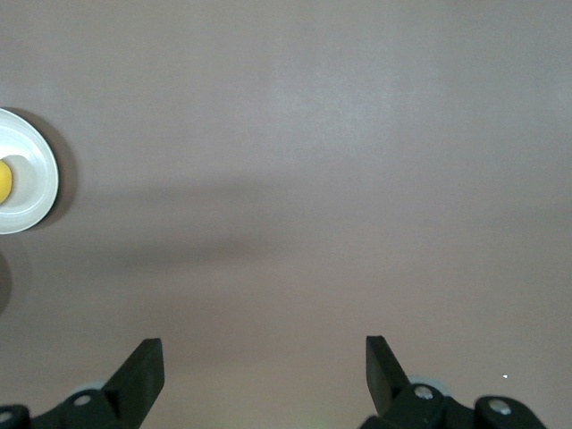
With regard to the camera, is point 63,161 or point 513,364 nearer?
point 63,161

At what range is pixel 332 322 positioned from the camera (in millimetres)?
617

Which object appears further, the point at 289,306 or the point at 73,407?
the point at 289,306

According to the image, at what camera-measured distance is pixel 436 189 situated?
579 mm

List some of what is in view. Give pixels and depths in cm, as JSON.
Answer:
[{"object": "beige-pink plate", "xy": [36, 179], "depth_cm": 53.7}]

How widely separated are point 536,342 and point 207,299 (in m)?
0.613

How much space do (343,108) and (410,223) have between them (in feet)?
0.734

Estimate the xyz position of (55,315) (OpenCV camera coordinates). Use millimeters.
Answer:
(-403, 172, 594)

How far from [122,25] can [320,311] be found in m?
0.557

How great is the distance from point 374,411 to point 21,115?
2.604ft

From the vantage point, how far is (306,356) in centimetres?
62.7

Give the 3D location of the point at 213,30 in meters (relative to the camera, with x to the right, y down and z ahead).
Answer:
(-0.114, -0.281, 0.521)

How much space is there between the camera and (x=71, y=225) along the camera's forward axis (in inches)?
22.33

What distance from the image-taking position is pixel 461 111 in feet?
1.827

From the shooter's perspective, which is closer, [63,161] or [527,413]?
[527,413]

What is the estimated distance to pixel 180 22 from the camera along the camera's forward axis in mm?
517

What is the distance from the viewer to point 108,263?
581 mm

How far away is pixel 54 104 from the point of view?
0.531 m
